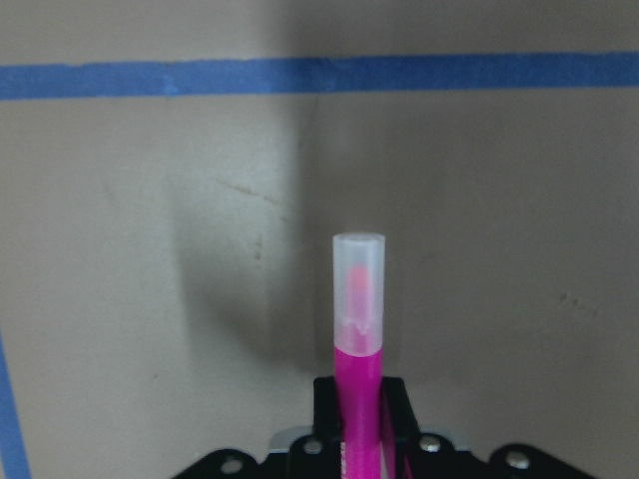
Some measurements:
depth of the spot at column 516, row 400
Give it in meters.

0.169 m

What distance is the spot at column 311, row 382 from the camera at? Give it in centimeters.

16.7 cm

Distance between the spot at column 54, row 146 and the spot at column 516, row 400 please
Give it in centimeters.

18.1 cm

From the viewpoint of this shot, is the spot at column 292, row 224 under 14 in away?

Yes

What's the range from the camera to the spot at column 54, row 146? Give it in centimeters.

14.7 cm

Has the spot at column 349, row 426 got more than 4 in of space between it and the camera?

Yes

